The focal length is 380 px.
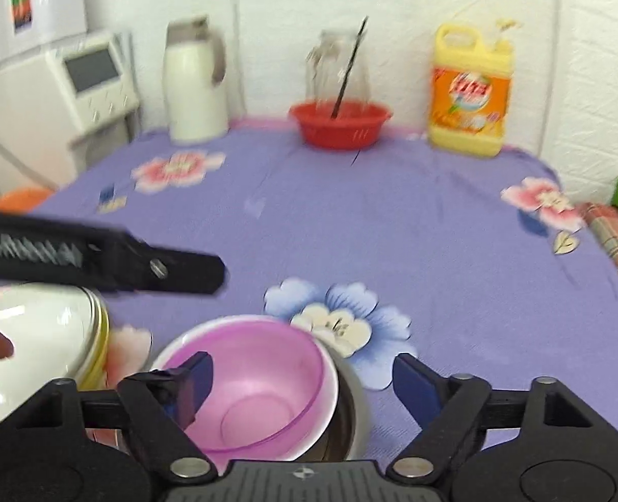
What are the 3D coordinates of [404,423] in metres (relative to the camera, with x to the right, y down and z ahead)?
(0.063, 0.113, 0.228)

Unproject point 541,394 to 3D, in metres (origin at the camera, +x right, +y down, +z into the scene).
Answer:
(0.057, 0.035, 0.076)

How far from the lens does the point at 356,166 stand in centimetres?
58.2

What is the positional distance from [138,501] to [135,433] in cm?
2.1

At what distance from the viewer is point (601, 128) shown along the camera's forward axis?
616mm

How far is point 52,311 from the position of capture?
0.294 m

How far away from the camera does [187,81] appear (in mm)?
662

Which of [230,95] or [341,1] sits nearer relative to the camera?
[341,1]

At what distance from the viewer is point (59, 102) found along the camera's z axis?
0.624 metres

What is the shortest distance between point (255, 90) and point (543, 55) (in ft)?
2.037

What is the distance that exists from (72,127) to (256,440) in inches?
29.23

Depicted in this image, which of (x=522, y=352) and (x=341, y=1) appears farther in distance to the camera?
(x=341, y=1)

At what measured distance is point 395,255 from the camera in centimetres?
38.5

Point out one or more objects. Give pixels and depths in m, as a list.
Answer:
- white appliance (71, 85): 0.627 m
- yellow detergent bottle (471, 95): 0.578 m
- white bowl (331, 381): 0.195 m
- white jug (196, 85): 0.670 m
- purple flowered table (356, 238): 0.414 m
- pink translucent bowl (254, 391): 0.238 m

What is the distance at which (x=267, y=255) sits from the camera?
1.282ft

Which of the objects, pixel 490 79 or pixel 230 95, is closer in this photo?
pixel 490 79

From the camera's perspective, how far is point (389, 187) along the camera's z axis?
20.39 inches

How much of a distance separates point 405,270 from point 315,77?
1.310 feet
